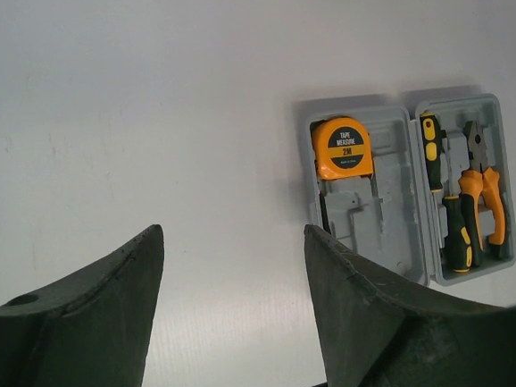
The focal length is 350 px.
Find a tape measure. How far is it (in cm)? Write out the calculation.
Location: (341, 140)
Endpoints: (338, 117), (346, 177)
Size in the image = √((346 − 338)² + (177 − 117)²) = 61 px
Real size ≈ 5.8 cm
Distance = focal length × real size / size in the image = 350 × 5.8 / 61 = 33.3 cm
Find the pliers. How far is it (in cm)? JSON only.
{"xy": [478, 180], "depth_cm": 38.1}
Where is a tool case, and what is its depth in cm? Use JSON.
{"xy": [385, 215], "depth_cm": 36.1}
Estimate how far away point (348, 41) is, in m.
0.365
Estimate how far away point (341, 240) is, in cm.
35.1
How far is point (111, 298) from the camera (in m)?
0.087
